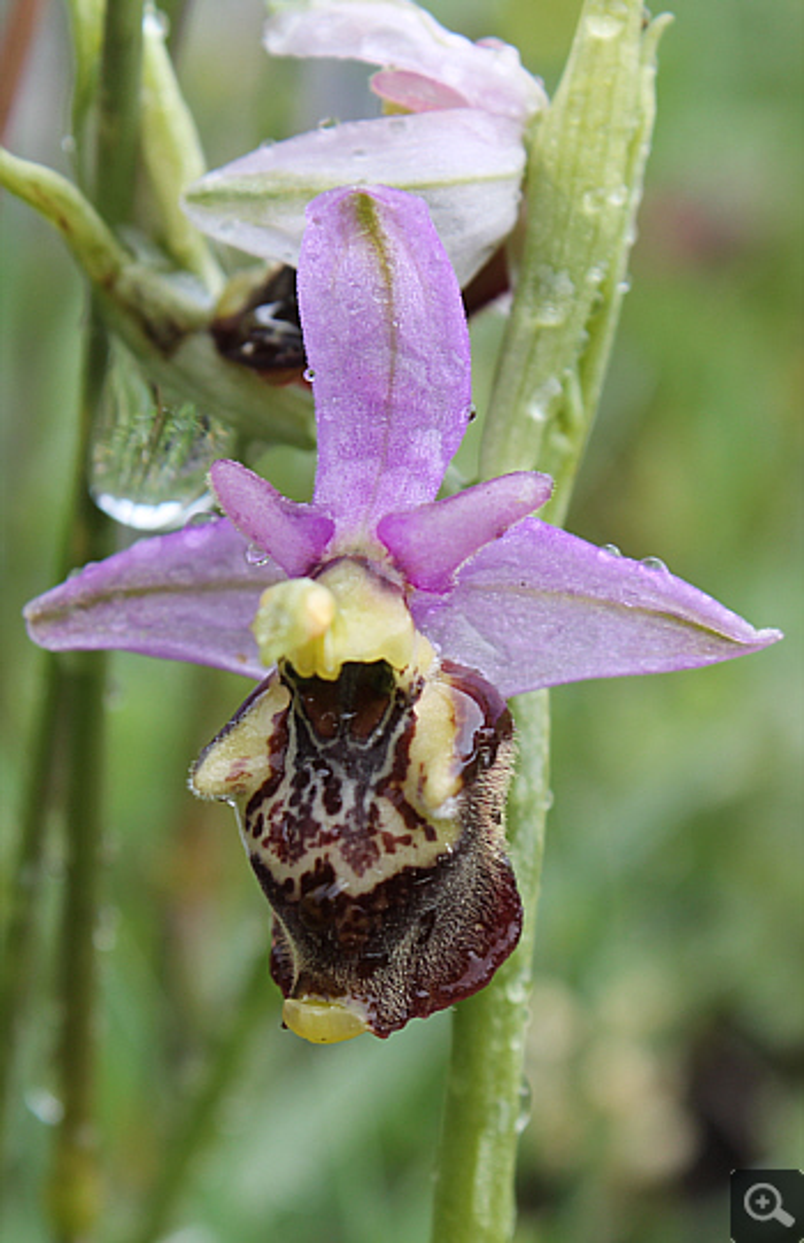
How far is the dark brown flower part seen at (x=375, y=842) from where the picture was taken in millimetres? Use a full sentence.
In camera coordinates, the dark brown flower part seen at (x=375, y=842) has a depth of 67 millimeters.
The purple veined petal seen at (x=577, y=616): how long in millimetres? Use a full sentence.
From one end to the other, the purple veined petal seen at (x=577, y=616) is roughly 11 millimeters.
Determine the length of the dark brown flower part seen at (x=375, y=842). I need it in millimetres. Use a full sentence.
Measured end to end, the dark brown flower part seen at (x=375, y=842) is approximately 11 millimeters.
